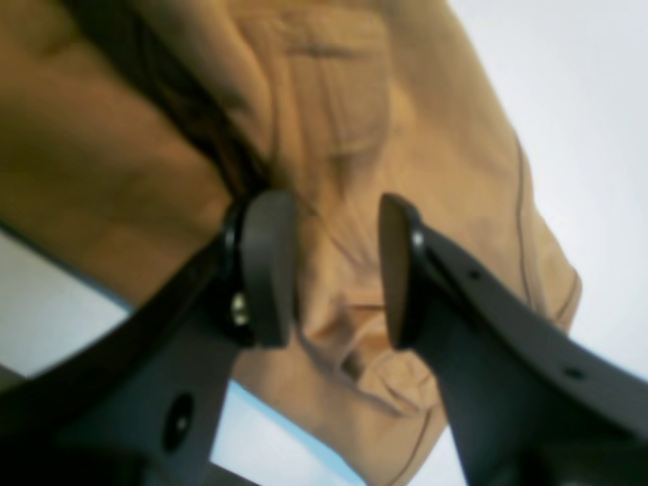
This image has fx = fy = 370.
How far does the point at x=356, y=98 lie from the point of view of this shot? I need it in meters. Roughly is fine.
approximately 0.14 meters
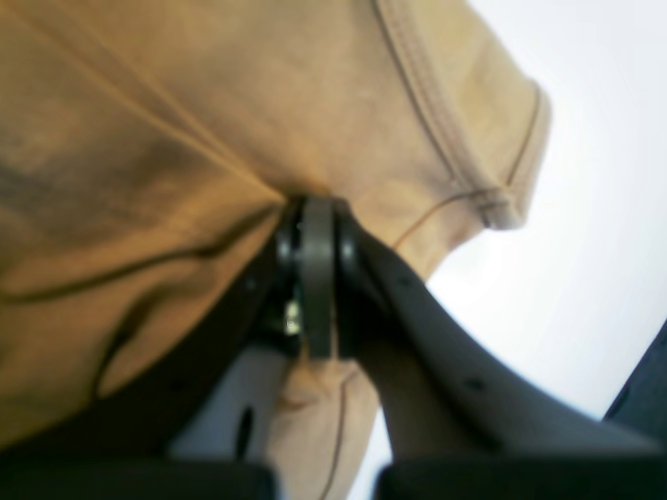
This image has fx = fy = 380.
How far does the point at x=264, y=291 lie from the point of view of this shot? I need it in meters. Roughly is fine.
approximately 0.08 meters
